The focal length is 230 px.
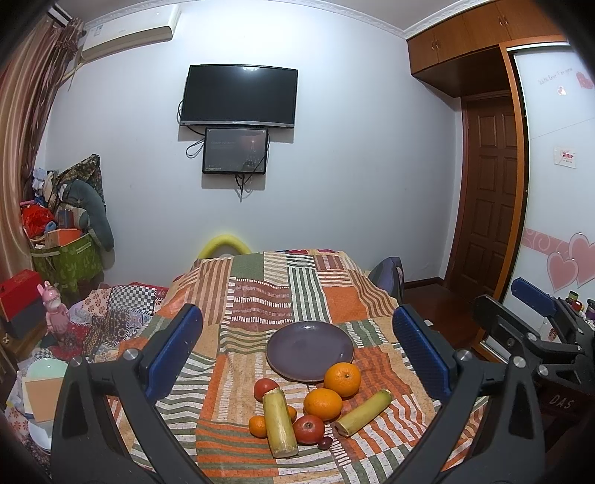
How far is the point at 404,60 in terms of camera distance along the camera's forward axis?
4.644ft

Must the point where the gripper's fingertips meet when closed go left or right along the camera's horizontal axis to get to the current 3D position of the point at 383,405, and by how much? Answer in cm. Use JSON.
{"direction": "right", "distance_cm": 14.0}

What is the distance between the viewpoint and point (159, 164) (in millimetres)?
1210

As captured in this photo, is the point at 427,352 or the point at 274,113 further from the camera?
the point at 274,113

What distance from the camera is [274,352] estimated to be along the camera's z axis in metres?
0.453

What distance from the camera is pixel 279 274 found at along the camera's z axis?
0.765 m

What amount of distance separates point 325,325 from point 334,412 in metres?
0.264

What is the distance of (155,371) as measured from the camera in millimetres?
62

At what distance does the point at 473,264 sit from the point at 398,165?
1186mm

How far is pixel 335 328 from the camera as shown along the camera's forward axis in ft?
1.723

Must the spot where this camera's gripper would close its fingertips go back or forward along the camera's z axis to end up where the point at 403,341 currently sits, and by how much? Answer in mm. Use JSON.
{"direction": "back", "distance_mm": 32}

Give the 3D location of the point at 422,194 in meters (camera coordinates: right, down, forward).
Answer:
(1.099, -0.410, 1.796)

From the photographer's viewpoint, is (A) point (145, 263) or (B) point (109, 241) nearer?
(B) point (109, 241)

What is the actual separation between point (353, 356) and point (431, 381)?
0.416 m

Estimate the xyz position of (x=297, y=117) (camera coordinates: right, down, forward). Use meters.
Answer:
(-0.005, -0.819, 1.370)

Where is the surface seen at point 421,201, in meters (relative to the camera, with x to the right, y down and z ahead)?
(1.092, -0.341, 1.813)

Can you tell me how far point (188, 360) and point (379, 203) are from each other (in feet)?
5.438

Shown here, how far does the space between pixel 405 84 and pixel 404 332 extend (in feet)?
7.040

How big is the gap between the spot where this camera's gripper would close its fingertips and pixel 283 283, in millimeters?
617

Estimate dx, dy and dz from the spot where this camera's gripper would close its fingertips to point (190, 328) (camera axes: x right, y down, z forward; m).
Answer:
(-0.053, 0.008, -0.034)

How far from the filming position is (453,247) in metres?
1.945

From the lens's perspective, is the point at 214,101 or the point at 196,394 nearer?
the point at 196,394

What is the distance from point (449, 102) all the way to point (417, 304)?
80.64 inches

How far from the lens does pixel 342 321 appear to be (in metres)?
0.598

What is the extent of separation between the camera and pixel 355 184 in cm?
160.3

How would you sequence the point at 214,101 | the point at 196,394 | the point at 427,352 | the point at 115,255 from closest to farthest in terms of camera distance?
the point at 427,352 → the point at 196,394 → the point at 214,101 → the point at 115,255

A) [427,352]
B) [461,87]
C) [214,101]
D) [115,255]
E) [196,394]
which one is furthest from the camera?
[461,87]
